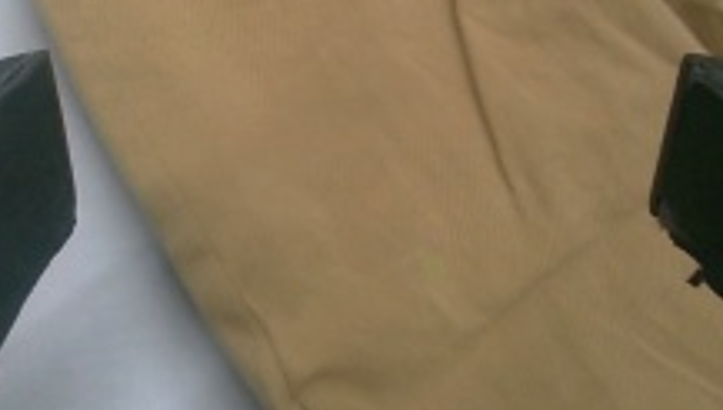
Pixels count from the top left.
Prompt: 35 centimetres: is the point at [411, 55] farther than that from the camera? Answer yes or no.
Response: no

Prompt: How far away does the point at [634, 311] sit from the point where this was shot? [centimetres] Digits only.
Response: 16.5

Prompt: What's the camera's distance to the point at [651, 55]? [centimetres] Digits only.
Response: 18.4

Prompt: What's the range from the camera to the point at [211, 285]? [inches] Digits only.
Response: 5.5

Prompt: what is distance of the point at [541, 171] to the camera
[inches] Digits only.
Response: 6.7

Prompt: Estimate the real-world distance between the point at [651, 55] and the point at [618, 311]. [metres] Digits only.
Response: 0.066

